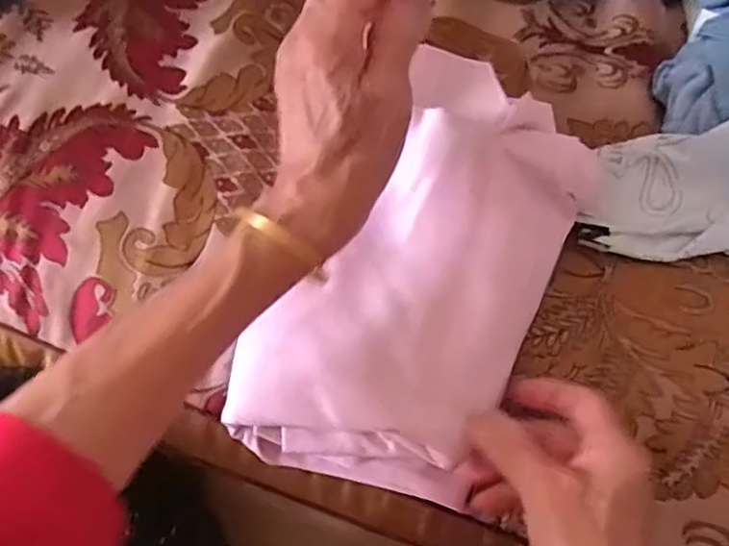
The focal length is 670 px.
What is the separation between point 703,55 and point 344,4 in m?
0.271

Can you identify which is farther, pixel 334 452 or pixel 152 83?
pixel 152 83

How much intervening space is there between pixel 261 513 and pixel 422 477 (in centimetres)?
42.2

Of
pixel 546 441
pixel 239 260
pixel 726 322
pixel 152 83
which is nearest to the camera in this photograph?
pixel 239 260

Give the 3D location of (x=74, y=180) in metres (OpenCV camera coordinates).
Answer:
(-0.180, -0.058, 0.416)

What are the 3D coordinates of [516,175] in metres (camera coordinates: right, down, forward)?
(0.082, -0.053, 0.361)

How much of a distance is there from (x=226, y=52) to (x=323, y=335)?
0.736 ft

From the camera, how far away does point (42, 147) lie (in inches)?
16.64

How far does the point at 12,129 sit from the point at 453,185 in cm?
28.3

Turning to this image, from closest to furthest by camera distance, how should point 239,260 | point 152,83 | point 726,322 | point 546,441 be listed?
point 239,260 → point 546,441 → point 726,322 → point 152,83

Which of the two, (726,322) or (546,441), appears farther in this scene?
(726,322)

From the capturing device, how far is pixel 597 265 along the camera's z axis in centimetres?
39.6

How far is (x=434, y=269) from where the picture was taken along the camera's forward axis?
0.364 metres

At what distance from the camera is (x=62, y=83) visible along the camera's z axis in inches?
17.43

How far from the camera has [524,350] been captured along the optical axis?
1.235 ft

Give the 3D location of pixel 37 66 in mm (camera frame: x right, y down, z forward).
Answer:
(-219, -138, 450)

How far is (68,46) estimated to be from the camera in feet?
1.507

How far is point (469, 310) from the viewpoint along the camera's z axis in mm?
355

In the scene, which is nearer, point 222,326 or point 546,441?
point 222,326

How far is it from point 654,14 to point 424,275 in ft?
0.973

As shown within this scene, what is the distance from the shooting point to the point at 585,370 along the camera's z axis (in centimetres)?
37.4

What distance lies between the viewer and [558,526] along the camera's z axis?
291 mm

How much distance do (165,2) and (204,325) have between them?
305 mm
